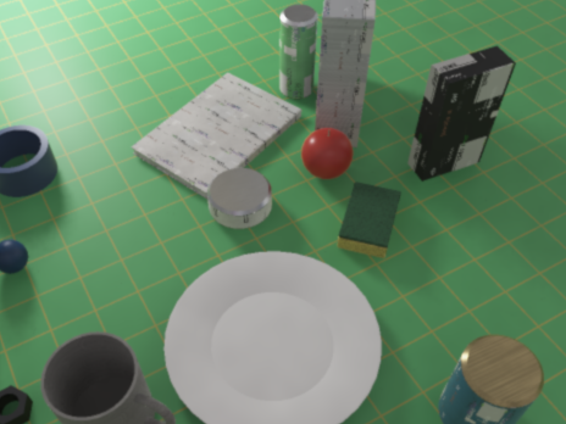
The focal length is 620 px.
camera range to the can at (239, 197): 80.3 cm
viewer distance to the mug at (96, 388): 66.1 cm
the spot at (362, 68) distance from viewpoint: 81.0 cm
